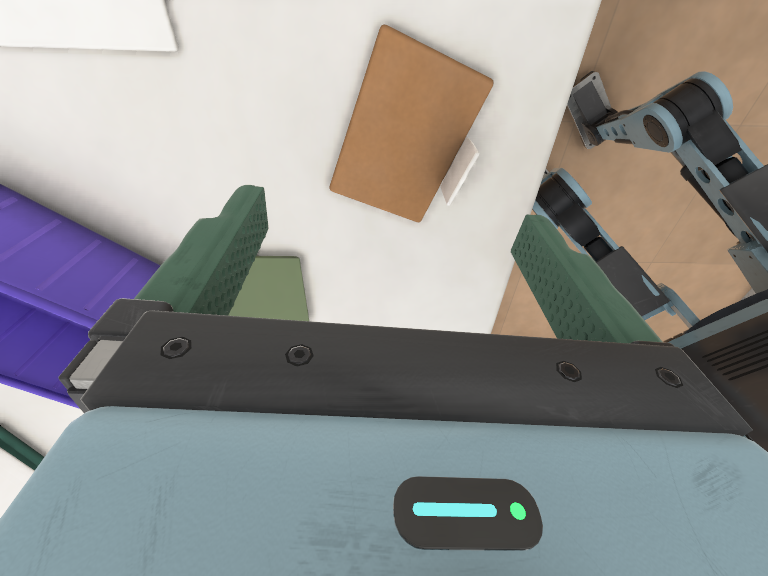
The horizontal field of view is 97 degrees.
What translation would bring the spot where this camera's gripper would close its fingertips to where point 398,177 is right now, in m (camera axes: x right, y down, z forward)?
(0.008, -0.076, 0.174)

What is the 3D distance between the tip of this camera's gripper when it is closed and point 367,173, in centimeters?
19.0

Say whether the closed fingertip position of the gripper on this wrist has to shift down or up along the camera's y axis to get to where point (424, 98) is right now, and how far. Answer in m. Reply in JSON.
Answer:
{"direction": "up", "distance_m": 0.127}

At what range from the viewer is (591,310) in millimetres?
103

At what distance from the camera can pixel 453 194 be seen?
0.958 feet

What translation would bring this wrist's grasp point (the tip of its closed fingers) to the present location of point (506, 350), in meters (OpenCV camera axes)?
(0.019, 0.042, -0.083)

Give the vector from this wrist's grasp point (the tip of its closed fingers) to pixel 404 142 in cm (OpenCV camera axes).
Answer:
(1.3, -10.0, 15.4)

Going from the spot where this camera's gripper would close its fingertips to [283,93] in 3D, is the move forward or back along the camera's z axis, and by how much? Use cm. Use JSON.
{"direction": "forward", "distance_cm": 13.5}

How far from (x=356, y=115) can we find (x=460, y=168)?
0.324 feet

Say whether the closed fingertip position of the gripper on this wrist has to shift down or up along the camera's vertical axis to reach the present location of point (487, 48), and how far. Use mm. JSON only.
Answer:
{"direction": "up", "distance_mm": 158}

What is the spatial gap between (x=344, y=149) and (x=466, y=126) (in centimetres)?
10.9

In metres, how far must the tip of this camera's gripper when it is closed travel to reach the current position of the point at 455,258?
0.258

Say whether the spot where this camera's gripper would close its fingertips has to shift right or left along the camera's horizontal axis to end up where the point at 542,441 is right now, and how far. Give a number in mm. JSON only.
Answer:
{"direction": "right", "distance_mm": 19}

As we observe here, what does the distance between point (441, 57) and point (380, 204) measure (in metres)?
0.131

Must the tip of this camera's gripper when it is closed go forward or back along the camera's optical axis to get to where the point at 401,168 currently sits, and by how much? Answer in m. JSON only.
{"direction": "forward", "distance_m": 0.169}

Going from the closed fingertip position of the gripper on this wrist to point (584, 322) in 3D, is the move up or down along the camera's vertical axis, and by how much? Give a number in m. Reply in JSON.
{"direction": "down", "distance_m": 0.040}

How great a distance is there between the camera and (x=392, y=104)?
0.932ft

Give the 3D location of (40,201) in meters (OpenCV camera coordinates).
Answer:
(-0.342, -0.086, 0.341)

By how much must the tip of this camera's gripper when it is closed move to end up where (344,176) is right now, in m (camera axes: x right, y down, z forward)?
(-0.043, -0.076, 0.173)

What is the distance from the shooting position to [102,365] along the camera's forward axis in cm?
6.6
